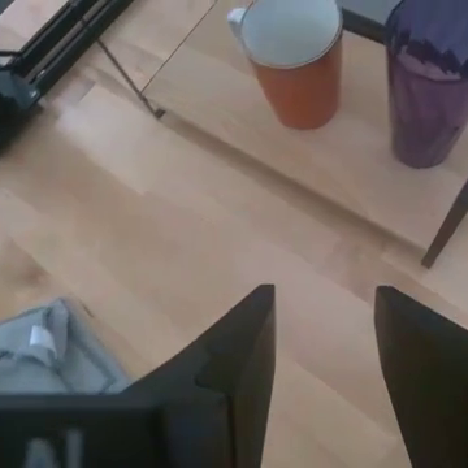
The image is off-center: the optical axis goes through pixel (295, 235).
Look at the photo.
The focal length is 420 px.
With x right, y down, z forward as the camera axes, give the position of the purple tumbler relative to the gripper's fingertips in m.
(0.109, -0.169, 0.208)

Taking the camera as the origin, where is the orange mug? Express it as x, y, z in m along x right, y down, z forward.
(-0.004, -0.180, 0.369)

